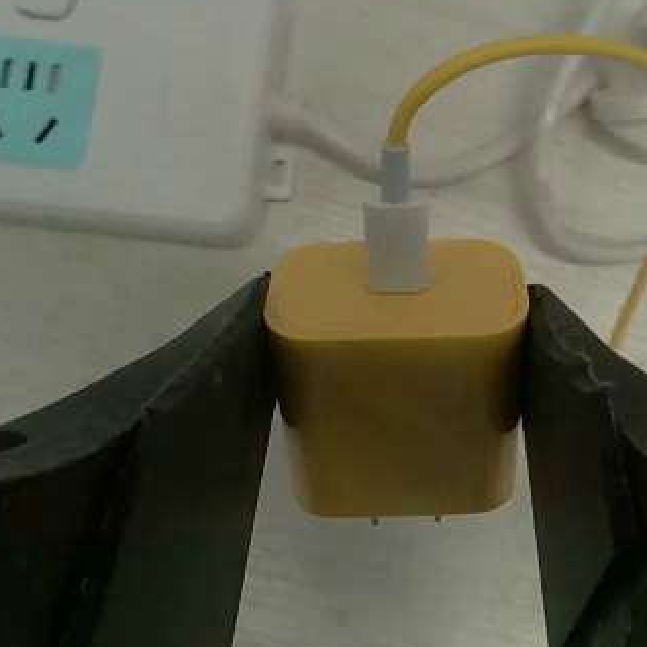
| range to the yellow plug seen at (396,384) (mm) | 126 |
| the yellow plug seen at (396,384) est. width (mm) | 38 |
